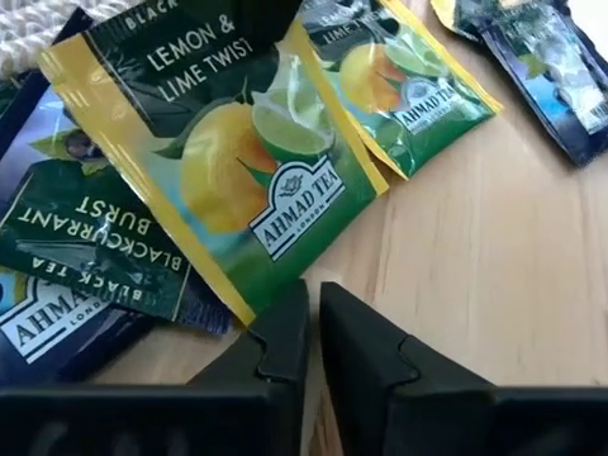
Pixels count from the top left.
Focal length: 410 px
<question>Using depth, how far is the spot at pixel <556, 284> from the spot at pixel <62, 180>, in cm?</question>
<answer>Best guess: 14.0cm.</answer>
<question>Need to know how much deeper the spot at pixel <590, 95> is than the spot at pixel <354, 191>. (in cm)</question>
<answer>Roughly 5.2cm.</answer>
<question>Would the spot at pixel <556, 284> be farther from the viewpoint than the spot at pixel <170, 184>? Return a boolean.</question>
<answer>true</answer>
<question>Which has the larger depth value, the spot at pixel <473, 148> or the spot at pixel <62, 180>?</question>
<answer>My answer is the spot at pixel <473, 148>.</answer>
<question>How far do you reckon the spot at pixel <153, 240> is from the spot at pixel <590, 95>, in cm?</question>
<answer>The distance is about 17.1cm.</answer>
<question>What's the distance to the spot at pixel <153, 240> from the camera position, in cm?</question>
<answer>The camera is 8.9cm from the spot at pixel <153, 240>.</answer>
